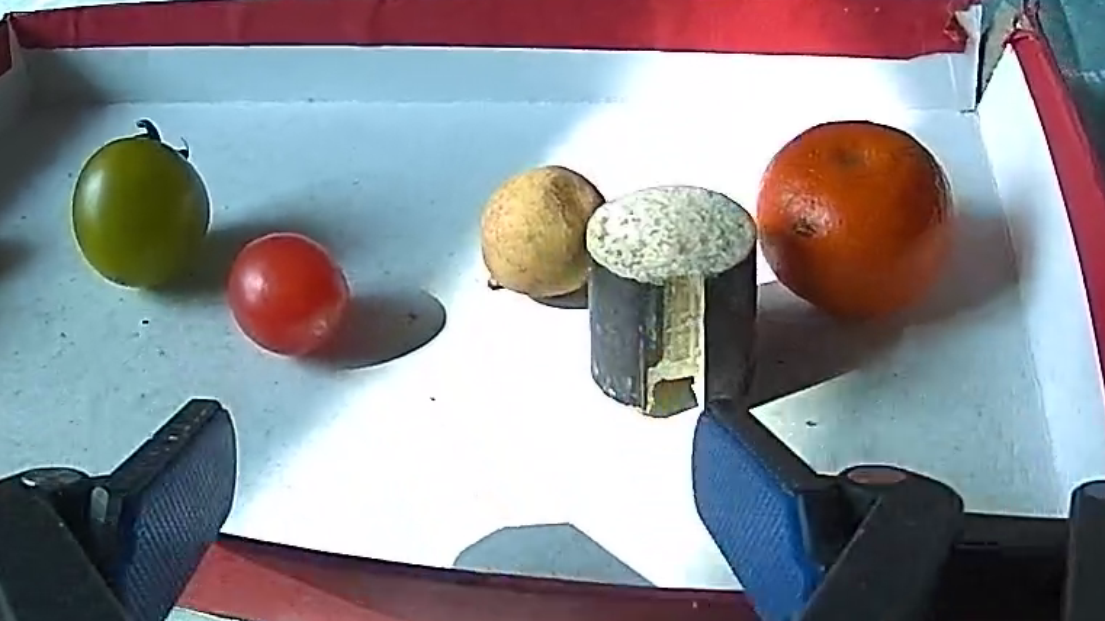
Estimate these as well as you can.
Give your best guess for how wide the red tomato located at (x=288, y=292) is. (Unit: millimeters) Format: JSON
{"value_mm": 27}

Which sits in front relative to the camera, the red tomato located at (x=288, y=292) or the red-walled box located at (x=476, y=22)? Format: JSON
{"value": "red tomato"}

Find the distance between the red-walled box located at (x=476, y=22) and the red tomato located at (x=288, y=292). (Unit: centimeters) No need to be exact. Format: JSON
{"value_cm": 12}

